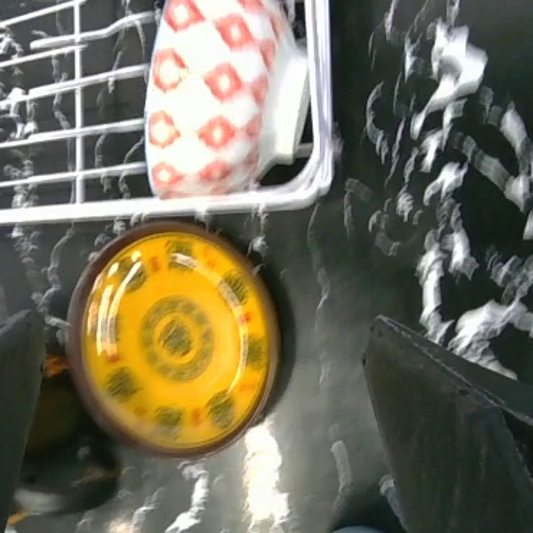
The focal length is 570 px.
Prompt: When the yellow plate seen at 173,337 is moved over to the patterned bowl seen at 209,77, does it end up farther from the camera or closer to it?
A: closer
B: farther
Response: A

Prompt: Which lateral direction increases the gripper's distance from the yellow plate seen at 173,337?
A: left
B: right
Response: B

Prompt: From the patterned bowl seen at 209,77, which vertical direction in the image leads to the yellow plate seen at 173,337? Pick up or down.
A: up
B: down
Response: B

